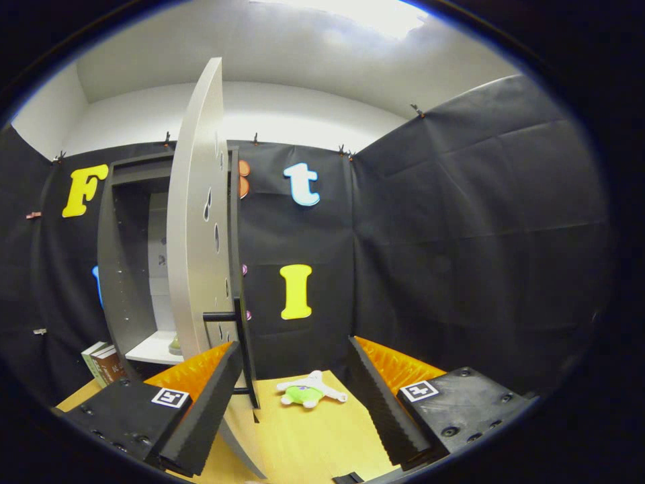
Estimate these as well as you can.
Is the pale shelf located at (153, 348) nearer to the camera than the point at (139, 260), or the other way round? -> For the point at (139, 260) versus the pale shelf located at (153, 348), closer to the camera is the pale shelf located at (153, 348).
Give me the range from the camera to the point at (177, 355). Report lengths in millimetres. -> Relative to the camera, the point at (177, 355) sits at a depth of 428 millimetres.
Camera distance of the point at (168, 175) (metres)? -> Along the camera's viewing axis, the point at (168, 175) is 0.44 metres out.
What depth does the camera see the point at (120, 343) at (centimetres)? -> The estimated depth of the point at (120, 343) from the camera is 33 centimetres.
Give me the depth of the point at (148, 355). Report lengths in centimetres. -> In camera coordinates, the point at (148, 355) has a depth of 38 centimetres.
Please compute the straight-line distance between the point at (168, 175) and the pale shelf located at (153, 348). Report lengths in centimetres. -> The vector from the point at (168, 175) to the pale shelf located at (153, 348) has a length of 58 centimetres.
